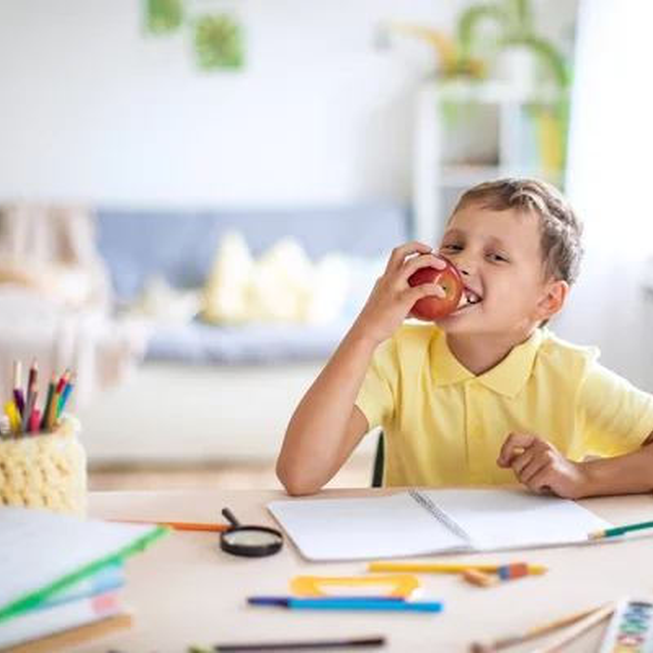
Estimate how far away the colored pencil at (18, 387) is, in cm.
106.8
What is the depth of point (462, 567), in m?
1.03
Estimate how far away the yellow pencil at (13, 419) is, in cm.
105.0
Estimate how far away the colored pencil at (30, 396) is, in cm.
104.7
